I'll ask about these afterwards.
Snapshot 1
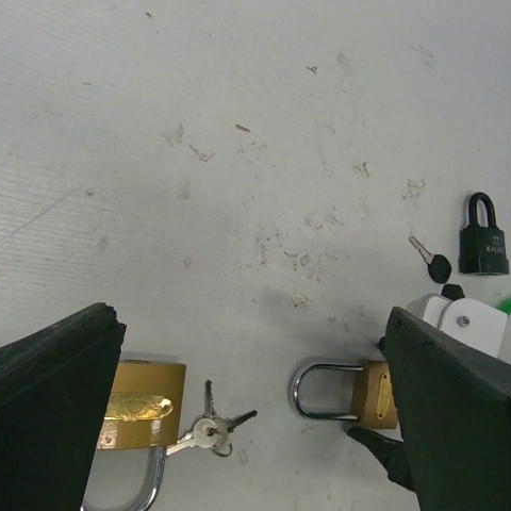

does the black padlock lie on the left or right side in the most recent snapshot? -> right
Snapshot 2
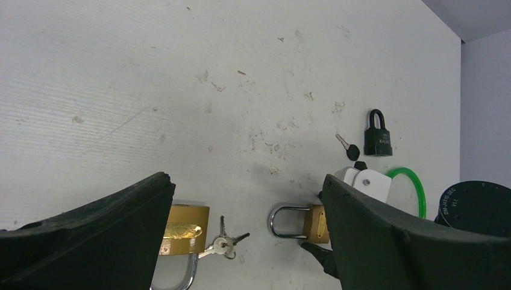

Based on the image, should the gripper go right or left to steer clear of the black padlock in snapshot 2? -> left
